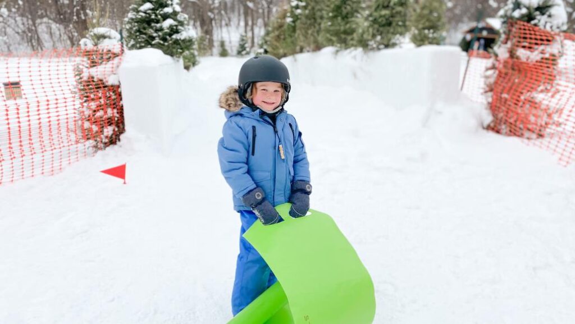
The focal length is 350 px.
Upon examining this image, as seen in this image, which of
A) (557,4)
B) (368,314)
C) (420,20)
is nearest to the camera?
(368,314)

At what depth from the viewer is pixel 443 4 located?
1430 centimetres

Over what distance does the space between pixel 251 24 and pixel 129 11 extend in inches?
814

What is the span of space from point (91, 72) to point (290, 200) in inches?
165

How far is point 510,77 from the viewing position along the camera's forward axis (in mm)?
6273

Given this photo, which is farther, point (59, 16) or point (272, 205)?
point (59, 16)

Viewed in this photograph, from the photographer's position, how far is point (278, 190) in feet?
7.18

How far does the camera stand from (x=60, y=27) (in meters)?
5.30

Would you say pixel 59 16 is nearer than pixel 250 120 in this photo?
No

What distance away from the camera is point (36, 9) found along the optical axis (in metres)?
4.93

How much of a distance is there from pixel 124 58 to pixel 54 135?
60.1 inches

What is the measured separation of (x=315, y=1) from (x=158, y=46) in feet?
24.0

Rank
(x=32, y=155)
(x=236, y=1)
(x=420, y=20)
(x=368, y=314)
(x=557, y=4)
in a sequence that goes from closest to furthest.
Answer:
(x=368, y=314)
(x=32, y=155)
(x=557, y=4)
(x=420, y=20)
(x=236, y=1)

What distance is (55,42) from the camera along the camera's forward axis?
526 centimetres

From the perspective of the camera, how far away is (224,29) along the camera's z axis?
21688 mm

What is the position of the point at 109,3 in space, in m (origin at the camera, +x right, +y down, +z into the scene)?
(-2.94, -2.63, 5.76)

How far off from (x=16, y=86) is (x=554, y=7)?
8.46 meters

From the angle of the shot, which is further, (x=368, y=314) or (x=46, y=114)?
(x=46, y=114)

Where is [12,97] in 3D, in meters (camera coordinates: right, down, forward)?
(-3.64, -0.85, 4.59)

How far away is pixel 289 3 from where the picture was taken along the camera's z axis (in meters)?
14.9

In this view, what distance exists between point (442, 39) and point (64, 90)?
21022 millimetres

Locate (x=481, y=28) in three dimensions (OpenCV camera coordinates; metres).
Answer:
(17.22, -11.86, 30.84)

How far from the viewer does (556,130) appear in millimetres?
6211
